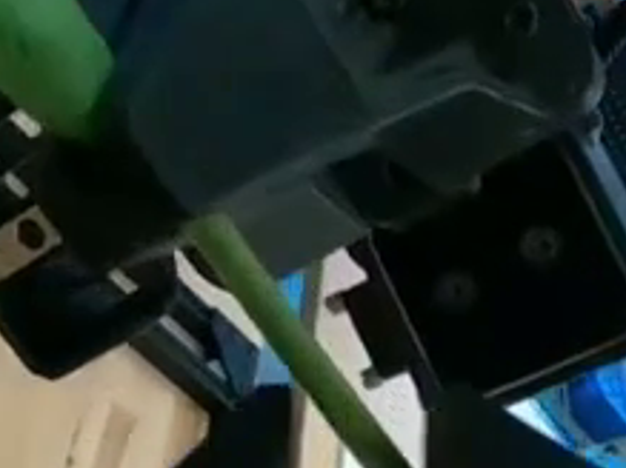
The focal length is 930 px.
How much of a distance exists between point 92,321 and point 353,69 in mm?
105

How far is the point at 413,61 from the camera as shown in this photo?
0.108 meters

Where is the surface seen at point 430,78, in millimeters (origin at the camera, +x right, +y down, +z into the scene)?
(13, -18, 108)

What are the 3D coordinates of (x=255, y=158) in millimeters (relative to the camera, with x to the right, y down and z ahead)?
(-5, -7, 85)

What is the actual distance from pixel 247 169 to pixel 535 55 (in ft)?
0.170

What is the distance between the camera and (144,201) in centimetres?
7.9

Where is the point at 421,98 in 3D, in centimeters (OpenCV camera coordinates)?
(1.2, -1.5, 10.5)

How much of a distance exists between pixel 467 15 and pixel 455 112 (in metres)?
0.012

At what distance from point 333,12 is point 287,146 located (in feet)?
0.072

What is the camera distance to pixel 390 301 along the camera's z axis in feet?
0.581

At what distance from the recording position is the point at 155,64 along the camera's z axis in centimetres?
8.3

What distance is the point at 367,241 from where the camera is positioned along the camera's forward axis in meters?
0.174

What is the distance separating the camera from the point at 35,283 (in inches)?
6.95

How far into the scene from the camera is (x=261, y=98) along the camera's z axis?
0.290ft

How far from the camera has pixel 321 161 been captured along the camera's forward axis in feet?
0.303

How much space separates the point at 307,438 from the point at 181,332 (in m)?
0.191

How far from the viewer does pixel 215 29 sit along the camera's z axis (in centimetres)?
8.9
